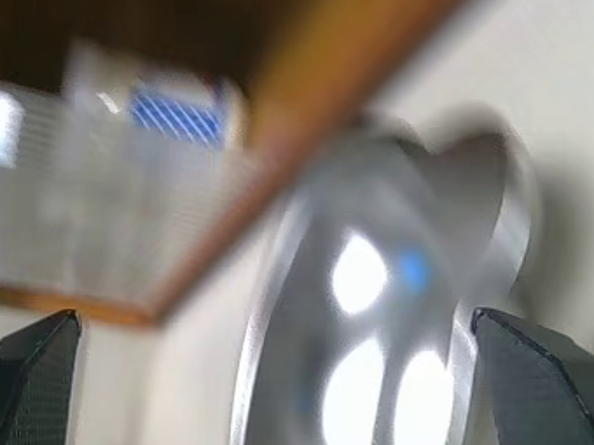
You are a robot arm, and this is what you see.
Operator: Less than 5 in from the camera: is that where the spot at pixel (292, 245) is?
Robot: nope
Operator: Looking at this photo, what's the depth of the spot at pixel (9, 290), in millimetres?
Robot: 488 mm
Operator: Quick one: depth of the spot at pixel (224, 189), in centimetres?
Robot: 37.8 cm
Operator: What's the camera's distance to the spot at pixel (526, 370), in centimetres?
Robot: 9.6 cm
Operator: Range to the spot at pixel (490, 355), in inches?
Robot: 4.4 in
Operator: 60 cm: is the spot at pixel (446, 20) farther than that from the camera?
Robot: nope
